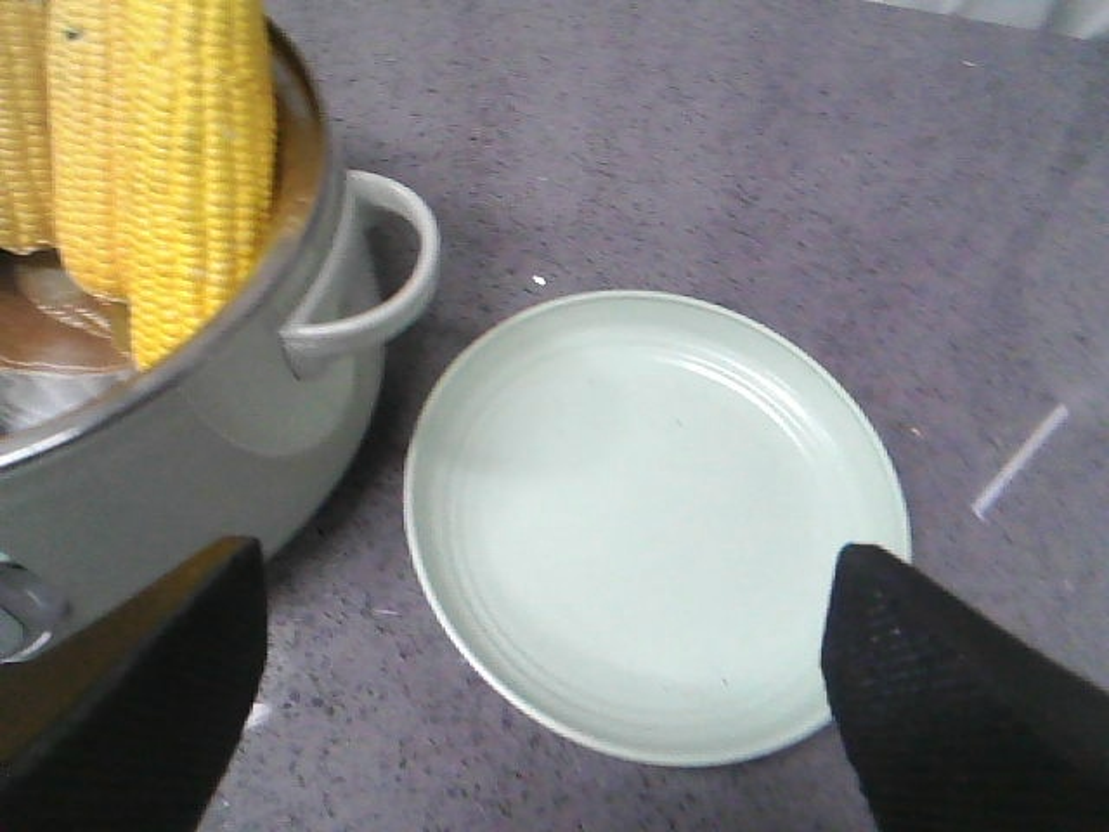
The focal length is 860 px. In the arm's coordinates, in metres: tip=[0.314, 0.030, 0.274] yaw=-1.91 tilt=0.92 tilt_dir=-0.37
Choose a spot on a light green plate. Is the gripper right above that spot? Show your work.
Light green plate: pixel (642, 481)
Spot straight below the gripper: (520, 791)
Offset right in the picture ~ 0.048 m
Offset up in the picture ~ 0.118 m
Picture right, in the arm's axes = (cos(yaw), sin(yaw)) = (cos(-1.91), sin(-1.91)) = (-0.333, -0.943)
Picture up, in the arm's axes = (-sin(yaw), cos(yaw)) = (0.943, -0.333)
Move = offset right * picture right + offset up * picture up = 0.048 * (-0.333, -0.943) + 0.118 * (0.943, -0.333) = (0.095, -0.085) m
Target = tip + move = (0.314, 0.030) + (0.095, -0.085) = (0.409, -0.055) m
Length of the move = sqrt(0.095**2 + (-0.085)**2) = 0.127 m
Lined up (within 0.02 m)? 0.127 >= 0.02, so no
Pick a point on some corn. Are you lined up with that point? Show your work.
Corn: pixel (87, 56)
Spot straight below the gripper: (520, 791)
Offset right in the picture ~ -0.152 m
Offset up in the picture ~ 0.204 m
Picture right, in the arm's axes = (cos(yaw), sin(yaw)) = (cos(-1.91), sin(-1.91)) = (-0.333, -0.943)
Picture up, in the arm's axes = (-sin(yaw), cos(yaw)) = (0.943, -0.333)
Move = offset right * picture right + offset up * picture up = -0.152 * (-0.333, -0.943) + 0.204 * (0.943, -0.333) = (0.243, 0.075) m
Target = tip + move = (0.314, 0.030) + (0.243, 0.075) = (0.557, 0.105) m
Length of the move = sqrt(0.243**2 + 0.075**2) = 0.254 m
Lined up (within 0.02 m)? 0.254 >= 0.02, so no
